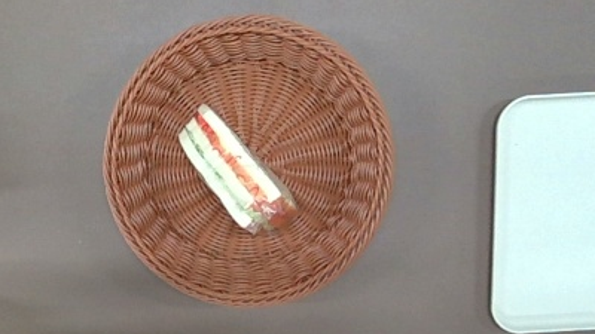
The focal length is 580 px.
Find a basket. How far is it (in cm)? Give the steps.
Pixel: (277, 79)
Opposite edges: (248, 17), (248, 305)
Apparent size = 305 − 17 = 288 px
Actual size ≈ 29.1 cm
Distance from the camera = focal length × actual size ÷ apparent size = 580 × 29.1 ÷ 288 = 58.6 cm
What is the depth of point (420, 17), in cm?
60.3
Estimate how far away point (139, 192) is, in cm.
62.2
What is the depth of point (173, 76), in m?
0.59
